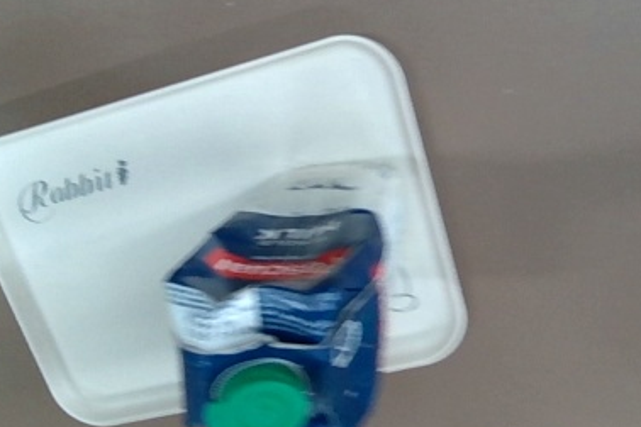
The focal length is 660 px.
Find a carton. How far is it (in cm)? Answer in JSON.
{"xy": [278, 324], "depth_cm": 24.9}
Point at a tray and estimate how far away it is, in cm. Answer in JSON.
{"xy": [102, 271], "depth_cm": 44.2}
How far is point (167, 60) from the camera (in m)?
0.40
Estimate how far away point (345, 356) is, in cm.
25.7
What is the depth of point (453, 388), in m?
0.45
